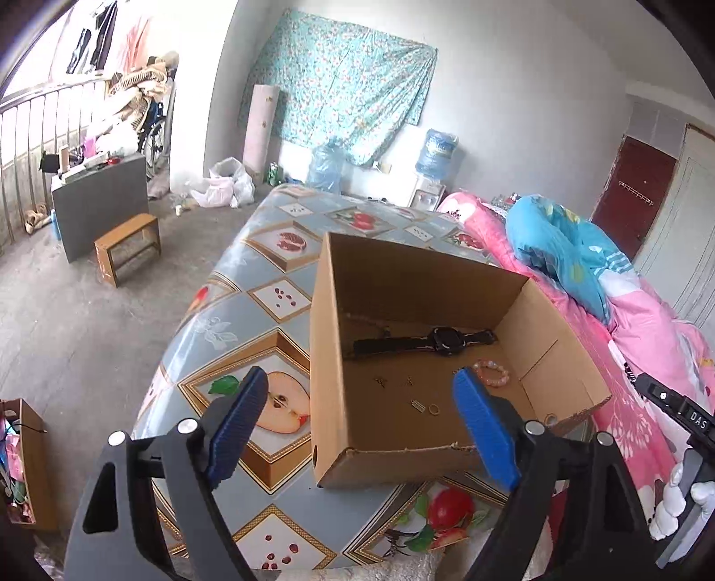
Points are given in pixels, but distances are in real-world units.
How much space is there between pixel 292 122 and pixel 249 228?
65.38 inches

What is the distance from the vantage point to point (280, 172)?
1.790 m

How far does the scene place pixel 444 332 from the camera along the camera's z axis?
33.2cm

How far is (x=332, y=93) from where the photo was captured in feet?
4.880

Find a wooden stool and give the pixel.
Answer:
(128, 244)

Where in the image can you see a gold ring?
[434, 408]

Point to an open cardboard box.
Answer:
(326, 358)

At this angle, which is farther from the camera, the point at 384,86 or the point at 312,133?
the point at 312,133

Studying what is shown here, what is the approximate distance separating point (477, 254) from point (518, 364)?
0.317 meters

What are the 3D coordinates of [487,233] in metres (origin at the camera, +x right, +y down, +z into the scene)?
(0.357, -0.184, 0.679)

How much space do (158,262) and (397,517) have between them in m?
1.174

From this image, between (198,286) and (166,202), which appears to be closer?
(198,286)

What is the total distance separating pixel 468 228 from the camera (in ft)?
2.363

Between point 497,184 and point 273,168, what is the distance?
1.753m

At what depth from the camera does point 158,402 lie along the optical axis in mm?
180

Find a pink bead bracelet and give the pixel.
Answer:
(492, 373)

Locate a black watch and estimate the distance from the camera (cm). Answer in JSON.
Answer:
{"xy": [429, 342], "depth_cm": 31.7}

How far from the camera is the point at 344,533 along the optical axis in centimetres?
14.9

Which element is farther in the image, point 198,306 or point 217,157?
point 217,157

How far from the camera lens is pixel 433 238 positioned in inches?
22.92

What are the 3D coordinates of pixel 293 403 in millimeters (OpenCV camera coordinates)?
(-56, 90, 225)

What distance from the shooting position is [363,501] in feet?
0.567
